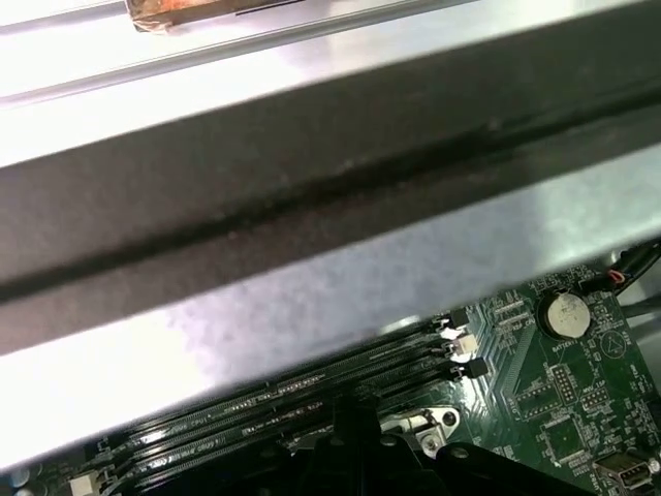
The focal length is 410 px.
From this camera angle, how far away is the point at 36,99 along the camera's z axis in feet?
0.653

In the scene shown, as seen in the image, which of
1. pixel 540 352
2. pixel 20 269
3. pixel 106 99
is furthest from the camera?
pixel 106 99

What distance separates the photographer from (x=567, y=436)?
6.95 inches

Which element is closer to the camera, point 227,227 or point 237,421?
point 227,227

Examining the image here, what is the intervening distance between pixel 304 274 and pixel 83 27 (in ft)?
0.824

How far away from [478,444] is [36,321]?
0.184 m

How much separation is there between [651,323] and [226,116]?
0.252m

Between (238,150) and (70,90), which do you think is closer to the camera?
(238,150)

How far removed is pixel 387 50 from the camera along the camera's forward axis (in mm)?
223

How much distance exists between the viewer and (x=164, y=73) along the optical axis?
209 millimetres

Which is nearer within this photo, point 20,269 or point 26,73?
point 20,269

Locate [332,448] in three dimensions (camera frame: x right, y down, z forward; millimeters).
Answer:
(1, 42, 88)

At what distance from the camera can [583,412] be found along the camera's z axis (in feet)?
0.588

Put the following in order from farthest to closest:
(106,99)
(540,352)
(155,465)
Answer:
1. (106,99)
2. (540,352)
3. (155,465)

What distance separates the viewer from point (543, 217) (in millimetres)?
30

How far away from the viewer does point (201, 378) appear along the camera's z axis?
26 mm

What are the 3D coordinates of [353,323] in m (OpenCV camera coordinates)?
(0.002, 0.005, 0.027)

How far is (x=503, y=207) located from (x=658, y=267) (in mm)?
245

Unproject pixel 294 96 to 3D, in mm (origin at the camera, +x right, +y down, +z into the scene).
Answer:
(-2, -11, 28)

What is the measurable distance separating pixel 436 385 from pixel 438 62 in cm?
16.6

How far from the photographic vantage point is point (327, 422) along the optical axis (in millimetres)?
168

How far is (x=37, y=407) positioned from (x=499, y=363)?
0.185 metres

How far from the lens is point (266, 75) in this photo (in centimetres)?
21.4
